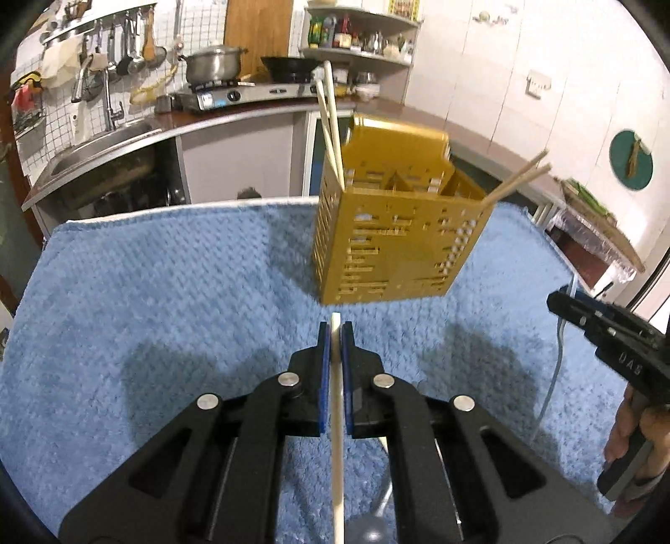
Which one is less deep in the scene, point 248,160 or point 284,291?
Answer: Point 284,291 is the nearer one.
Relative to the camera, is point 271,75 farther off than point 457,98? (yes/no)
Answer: No
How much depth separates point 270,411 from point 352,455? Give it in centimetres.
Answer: It's 9.3 cm farther away.
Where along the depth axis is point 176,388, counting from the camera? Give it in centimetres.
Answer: I'd estimate 17.1 cm.
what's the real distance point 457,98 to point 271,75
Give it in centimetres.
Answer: Best guess: 112.3 cm.
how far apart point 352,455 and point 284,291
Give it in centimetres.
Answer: Roughly 17.1 cm in a straight line.
